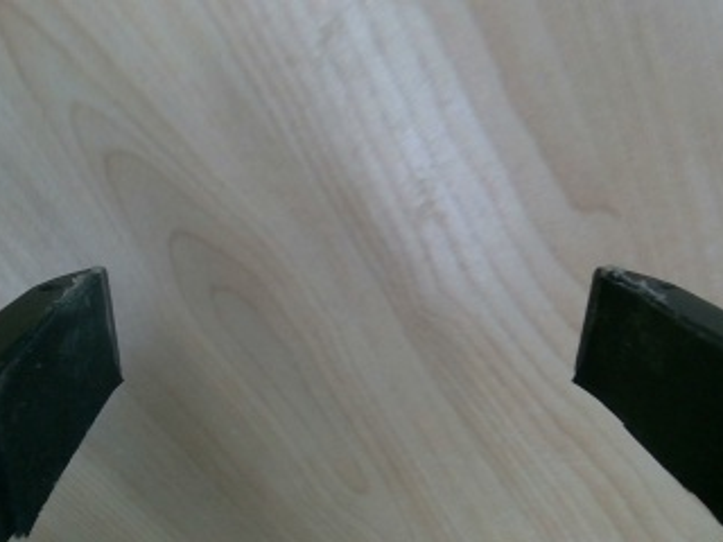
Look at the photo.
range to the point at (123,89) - 13.0 cm
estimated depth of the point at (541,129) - 15.6 cm
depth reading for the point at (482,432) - 18.6 cm
